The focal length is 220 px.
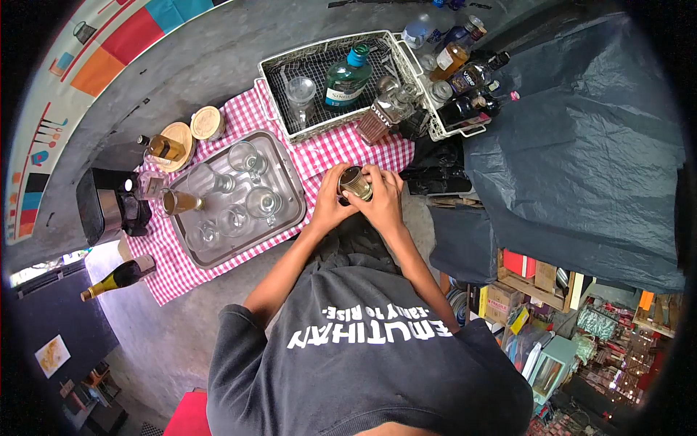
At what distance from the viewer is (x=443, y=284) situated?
1.503 m

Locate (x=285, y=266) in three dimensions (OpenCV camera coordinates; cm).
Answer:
(-12.5, 9.2, 42.0)

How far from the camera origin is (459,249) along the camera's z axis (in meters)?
1.112

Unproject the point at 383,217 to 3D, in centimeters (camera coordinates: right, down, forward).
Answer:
(6.2, -0.2, 40.6)

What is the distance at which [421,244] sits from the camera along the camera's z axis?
58.34 inches

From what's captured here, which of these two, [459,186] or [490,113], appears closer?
[490,113]

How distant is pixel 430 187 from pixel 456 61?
68.9cm

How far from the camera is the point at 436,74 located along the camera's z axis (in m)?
0.590

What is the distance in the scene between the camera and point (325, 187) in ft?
1.439

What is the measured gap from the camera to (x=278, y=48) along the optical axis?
450mm

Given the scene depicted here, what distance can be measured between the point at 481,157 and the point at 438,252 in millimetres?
760

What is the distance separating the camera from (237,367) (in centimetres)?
19.1

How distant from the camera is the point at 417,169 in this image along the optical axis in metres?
1.104

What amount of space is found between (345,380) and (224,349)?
0.510 ft

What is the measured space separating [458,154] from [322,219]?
71.6 cm

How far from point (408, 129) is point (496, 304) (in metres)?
0.993

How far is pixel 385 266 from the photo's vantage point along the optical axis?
472mm

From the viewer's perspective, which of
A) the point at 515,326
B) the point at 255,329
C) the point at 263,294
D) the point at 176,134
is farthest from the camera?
the point at 515,326

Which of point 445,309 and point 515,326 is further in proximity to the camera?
point 515,326

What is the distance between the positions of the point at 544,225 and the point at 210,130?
1079mm

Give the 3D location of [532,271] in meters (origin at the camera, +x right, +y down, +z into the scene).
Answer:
(0.817, 0.236, 0.727)

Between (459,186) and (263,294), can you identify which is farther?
(459,186)

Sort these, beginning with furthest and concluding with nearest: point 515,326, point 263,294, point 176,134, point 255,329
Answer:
point 515,326
point 176,134
point 263,294
point 255,329
